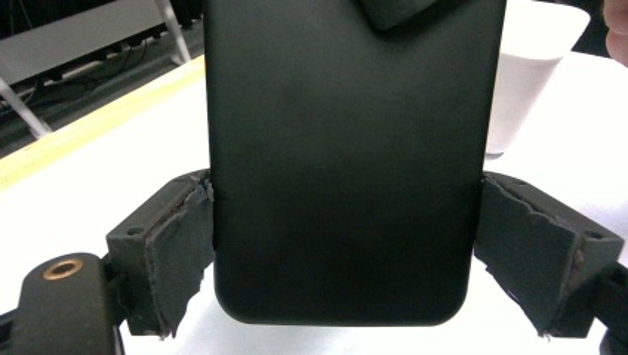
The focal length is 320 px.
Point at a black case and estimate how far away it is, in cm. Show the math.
Location: (350, 102)
Edges: (212, 162), (482, 162)
Span in pixels = 482 − 212 = 270 px
Actual span ≈ 7.5 cm
Depth = focal length × actual span / span in pixels = 320 × 7.5 / 270 = 8.9 cm
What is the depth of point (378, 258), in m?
0.092
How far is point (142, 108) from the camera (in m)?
0.413
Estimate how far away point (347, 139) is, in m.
0.087
